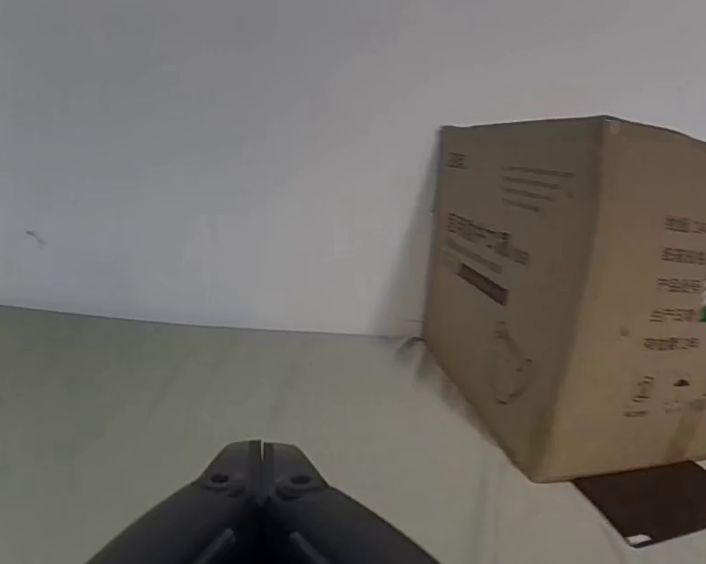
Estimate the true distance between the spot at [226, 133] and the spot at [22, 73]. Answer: ~50.4 cm
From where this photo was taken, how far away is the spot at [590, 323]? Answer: ~63.6 cm
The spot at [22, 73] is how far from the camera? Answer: ~93.2 cm
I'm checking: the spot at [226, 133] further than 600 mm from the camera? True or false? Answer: True
